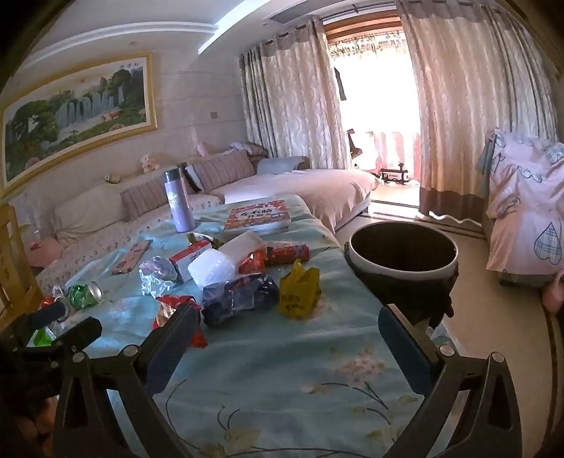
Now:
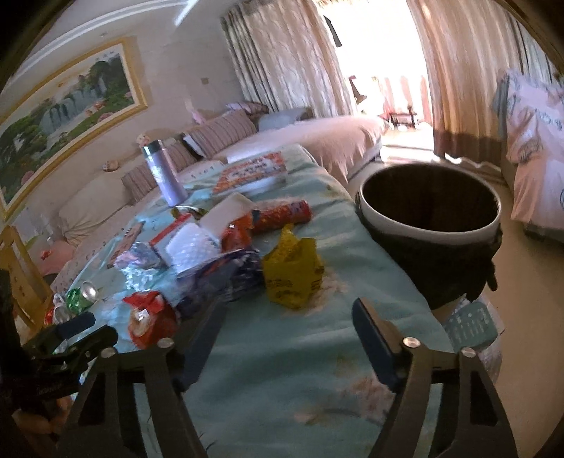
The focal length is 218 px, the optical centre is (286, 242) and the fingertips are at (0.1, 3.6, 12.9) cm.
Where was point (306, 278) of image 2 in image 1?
[309, 297]
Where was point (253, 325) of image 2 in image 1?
[266, 327]
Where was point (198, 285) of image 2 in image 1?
[228, 294]
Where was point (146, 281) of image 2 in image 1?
[163, 290]
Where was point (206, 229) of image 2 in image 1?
[225, 256]
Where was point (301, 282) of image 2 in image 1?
[306, 299]
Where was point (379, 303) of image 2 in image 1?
[359, 316]
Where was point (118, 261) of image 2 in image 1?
[144, 268]
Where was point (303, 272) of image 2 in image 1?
[308, 292]
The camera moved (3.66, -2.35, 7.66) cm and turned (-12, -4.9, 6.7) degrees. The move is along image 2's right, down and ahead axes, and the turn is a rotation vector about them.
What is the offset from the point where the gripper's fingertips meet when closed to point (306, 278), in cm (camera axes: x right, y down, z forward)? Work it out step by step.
Match in image 1: (309, 297)
Lens distortion: small
With the camera's turn undone = (309, 297) rotated by (12, 4.9, -6.7) degrees = (331, 247)
Shift in y = 247 - 278 = -31 px
Pixels from centre = 247 - 242 = 5 px
Depth = (focal length * move down - pixels from centre * move ahead) / shift = (218 * (-2.35) - 5 * 7.66) / (-31) = (-512.3 - 38.3) / (-31) = -550.6 / (-31) = 17.8 cm
Right of the camera = (x - centre x) * depth / focal length = (306 - 286) * 17.8 / 218 = 1.6 cm
Down from the camera = (y - centre y) * depth / focal length = (278 - 242) * 17.8 / 218 = 2.9 cm
From the fingertips = (right, down, depth) - fingertips = (1.6, 2.9, 17.8) - (0.1, 3.6, 12.9) = (1.5, -0.7, 4.9) cm
Between the fingers? no
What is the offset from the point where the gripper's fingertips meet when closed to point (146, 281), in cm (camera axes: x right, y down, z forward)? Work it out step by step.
Match in image 1: (163, 290)
Lens distortion: too large to triangulate
Depth by eye: about 27.6 cm
Right of the camera: about -21.2 cm
Down from the camera: about 5.9 cm
From the fingertips = (right, down, depth) - fingertips = (-21.2, 5.9, 27.6) - (0.1, 3.6, 12.9) = (-21.3, 2.3, 14.7) cm
Between the fingers? no
